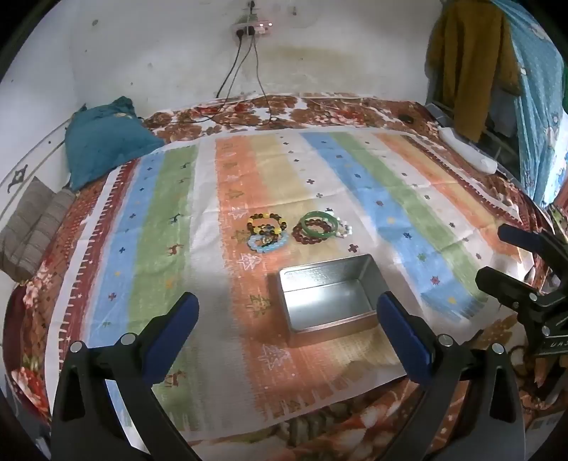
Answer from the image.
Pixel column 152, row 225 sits 41.5 centimeters from the camera.
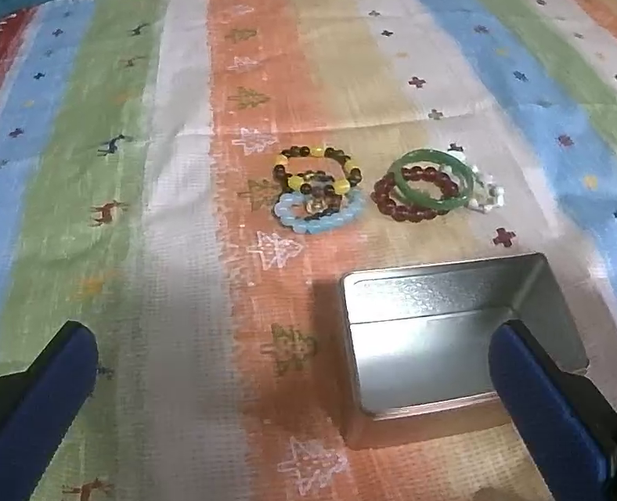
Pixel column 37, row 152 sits 43.4 centimeters from the camera.
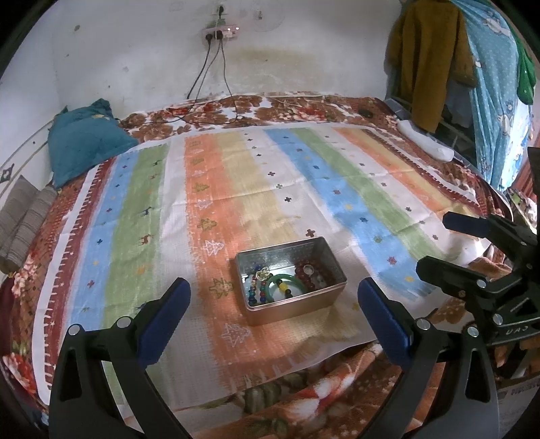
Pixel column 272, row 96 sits 98.0 centimeters from the camera.
